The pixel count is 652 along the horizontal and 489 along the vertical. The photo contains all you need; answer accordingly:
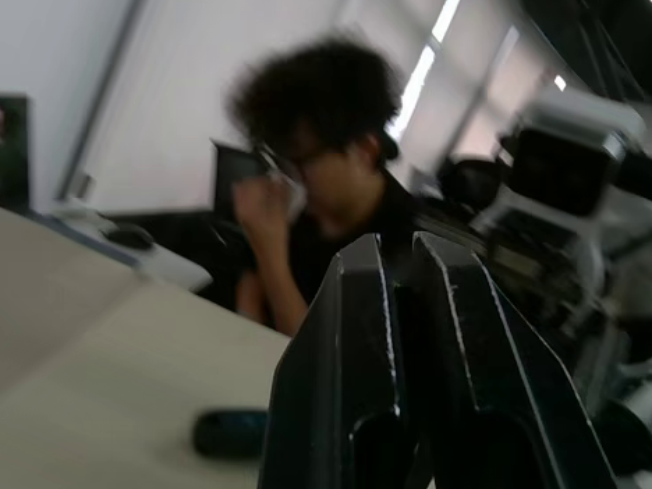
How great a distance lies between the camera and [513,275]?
236mm

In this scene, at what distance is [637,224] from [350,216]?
2.212 feet

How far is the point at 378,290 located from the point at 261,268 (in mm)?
892

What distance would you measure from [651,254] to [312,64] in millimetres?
665

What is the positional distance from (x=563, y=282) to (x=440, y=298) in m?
0.18

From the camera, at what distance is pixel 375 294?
7.3 centimetres

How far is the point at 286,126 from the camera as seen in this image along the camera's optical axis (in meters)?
0.84

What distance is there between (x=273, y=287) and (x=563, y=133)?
76.1 centimetres

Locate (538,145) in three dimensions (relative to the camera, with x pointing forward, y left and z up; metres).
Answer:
(0.225, -0.089, 0.041)

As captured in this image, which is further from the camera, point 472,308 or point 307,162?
point 307,162

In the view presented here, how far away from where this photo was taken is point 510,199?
9.21 inches

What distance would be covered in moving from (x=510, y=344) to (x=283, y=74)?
813mm

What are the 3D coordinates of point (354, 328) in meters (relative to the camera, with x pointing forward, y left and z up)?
(0.068, -0.004, -0.010)

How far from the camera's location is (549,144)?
0.730 feet

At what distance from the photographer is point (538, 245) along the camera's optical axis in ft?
0.75

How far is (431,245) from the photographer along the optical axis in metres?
0.08

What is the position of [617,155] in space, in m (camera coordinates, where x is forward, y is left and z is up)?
(0.217, -0.119, 0.036)

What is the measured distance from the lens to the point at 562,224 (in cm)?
22.6

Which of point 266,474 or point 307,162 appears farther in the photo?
point 307,162

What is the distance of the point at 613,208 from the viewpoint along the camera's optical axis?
0.23 metres
